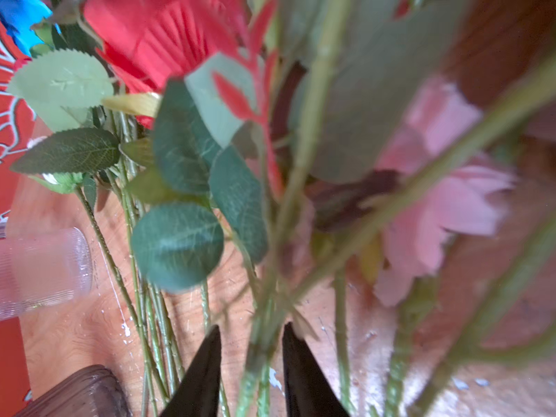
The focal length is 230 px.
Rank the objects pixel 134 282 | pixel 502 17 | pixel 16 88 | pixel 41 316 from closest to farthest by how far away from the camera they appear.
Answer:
pixel 502 17 → pixel 16 88 → pixel 134 282 → pixel 41 316

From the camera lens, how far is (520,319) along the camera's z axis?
3.38 inches

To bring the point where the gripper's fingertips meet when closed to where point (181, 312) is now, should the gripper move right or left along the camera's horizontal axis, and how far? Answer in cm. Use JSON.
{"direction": "left", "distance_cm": 6.5}

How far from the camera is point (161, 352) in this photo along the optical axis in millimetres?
190

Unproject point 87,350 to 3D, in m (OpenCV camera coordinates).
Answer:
(-0.255, 0.178, 0.291)

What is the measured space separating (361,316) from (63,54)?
186 millimetres

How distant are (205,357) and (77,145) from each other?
0.14 metres

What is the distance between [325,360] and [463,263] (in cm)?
7.4

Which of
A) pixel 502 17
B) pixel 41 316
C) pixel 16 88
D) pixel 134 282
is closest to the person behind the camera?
pixel 502 17

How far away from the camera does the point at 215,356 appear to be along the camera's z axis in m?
0.08

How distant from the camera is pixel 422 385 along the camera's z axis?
101 millimetres

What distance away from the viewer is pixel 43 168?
0.12m

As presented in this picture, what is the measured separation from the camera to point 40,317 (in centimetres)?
41.0

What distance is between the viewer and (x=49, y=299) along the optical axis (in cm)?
23.9

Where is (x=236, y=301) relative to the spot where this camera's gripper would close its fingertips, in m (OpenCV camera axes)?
(-0.016, 0.008, 0.053)

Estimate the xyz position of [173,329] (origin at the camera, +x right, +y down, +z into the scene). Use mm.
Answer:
(-86, 93, 186)

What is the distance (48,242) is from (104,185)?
111 millimetres

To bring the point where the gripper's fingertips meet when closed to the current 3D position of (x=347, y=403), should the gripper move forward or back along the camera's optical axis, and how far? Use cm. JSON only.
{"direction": "forward", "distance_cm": 2.2}

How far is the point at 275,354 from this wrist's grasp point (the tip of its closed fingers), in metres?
0.05

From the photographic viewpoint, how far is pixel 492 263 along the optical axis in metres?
0.09

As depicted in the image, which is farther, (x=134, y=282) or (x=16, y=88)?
(x=134, y=282)

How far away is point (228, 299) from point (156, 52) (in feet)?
0.44

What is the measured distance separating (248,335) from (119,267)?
0.551 ft

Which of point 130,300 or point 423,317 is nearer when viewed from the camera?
point 423,317

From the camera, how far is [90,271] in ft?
0.87

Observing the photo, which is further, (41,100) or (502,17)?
(41,100)

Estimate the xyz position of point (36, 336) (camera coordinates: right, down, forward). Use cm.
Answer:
(-49.7, 24.7, 43.5)
